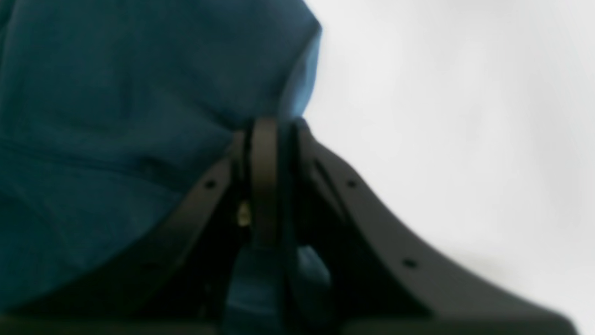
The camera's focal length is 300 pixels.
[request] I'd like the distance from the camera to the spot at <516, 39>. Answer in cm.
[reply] Estimated at 10.4 cm.
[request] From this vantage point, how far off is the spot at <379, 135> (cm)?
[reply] 11.2 cm.
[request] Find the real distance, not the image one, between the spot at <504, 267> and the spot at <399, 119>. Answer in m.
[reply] ~0.060 m
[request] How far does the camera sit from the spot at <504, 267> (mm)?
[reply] I'd say 105 mm.
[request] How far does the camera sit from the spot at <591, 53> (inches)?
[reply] Looks like 3.9 in.
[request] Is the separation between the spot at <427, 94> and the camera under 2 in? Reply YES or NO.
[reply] NO
